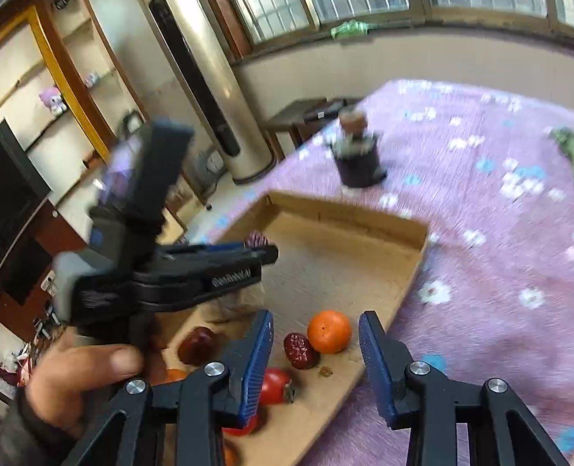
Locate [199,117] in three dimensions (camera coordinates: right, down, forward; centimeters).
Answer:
(-63.4, -82.6, 174.9)

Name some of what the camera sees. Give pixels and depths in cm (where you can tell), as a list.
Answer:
- box (412, 265)
- red persimmon (275, 386): 17.0 cm
- jujube (299, 350): 19.2 cm

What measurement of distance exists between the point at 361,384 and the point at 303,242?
0.16 m

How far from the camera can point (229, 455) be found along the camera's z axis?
0.499ft

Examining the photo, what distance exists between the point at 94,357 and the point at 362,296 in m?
0.20

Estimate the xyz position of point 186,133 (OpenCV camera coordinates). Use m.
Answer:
(-0.056, -0.054, 0.135)

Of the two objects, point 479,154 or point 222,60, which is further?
point 222,60

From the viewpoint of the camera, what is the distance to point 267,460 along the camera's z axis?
15.0 centimetres

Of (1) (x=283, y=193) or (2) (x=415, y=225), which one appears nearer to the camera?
(2) (x=415, y=225)

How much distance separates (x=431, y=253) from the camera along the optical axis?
223 mm

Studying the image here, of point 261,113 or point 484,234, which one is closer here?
point 484,234

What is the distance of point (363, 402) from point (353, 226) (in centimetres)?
17.1

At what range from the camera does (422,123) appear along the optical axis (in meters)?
0.39

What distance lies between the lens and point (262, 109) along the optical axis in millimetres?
1911

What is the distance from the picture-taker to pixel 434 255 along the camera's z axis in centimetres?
22.1

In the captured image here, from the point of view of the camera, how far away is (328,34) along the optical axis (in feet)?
3.76

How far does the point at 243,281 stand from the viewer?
0.16 meters

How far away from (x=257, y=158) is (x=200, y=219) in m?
0.62
